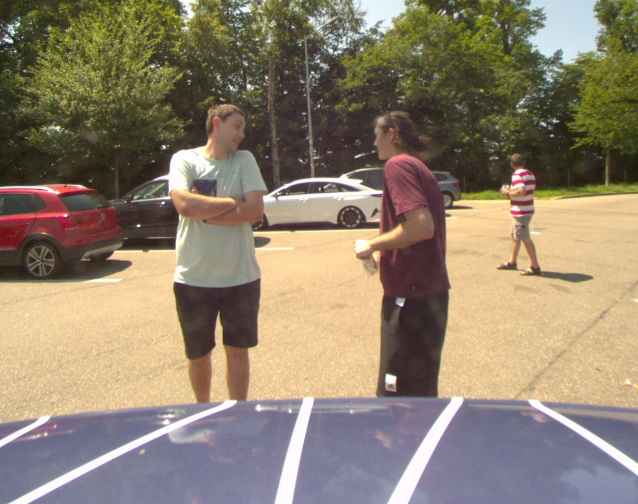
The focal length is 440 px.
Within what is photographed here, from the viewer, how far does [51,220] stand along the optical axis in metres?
6.81

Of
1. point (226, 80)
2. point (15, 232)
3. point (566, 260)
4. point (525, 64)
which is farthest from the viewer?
point (525, 64)

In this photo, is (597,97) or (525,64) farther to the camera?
(525,64)

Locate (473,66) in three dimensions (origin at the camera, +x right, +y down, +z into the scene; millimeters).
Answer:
(10342, -12366, 27944)

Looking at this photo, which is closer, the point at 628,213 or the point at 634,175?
the point at 628,213

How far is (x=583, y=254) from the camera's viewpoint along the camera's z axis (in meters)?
8.45

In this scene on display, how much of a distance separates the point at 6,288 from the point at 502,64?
103 ft

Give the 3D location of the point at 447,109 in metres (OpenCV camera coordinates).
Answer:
(8.77, -9.71, 29.04)

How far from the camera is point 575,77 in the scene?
3384 cm

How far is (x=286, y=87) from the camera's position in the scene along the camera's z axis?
28382 mm

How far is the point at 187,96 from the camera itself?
903 inches

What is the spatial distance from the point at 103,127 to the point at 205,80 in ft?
31.8

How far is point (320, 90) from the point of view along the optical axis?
25916 mm

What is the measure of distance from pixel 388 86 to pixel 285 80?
664 cm

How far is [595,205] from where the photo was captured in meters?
17.8

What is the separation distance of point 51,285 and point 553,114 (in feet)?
119

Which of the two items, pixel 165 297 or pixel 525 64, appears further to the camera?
pixel 525 64

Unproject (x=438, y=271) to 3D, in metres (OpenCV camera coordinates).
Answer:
(0.53, 0.08, 2.00)

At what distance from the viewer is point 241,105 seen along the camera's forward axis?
23441mm

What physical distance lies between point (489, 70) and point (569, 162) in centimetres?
1067

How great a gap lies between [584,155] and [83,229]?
37.2 meters

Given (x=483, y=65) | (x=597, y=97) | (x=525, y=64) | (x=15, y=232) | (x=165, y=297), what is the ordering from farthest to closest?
(x=525, y=64)
(x=483, y=65)
(x=597, y=97)
(x=15, y=232)
(x=165, y=297)

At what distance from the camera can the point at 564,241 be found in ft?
32.4
